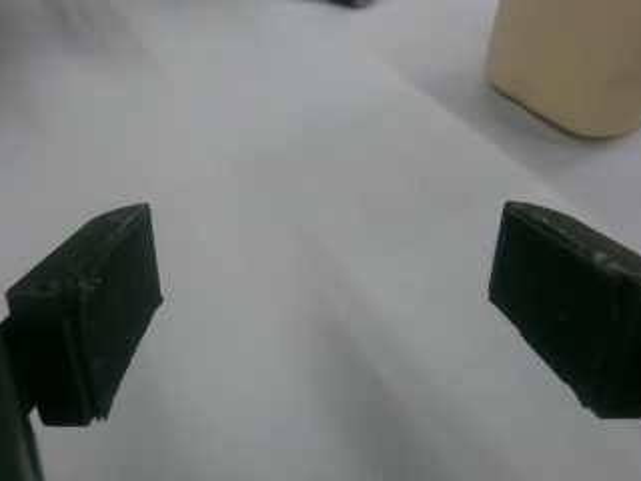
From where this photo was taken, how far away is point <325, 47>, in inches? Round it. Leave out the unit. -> 11
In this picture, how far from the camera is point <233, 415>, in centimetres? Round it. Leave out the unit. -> 16
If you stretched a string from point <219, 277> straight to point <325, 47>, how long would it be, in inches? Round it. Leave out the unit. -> 7
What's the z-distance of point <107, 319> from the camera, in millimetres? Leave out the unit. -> 75
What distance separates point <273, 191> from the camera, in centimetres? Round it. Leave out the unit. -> 22
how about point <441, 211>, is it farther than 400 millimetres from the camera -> no
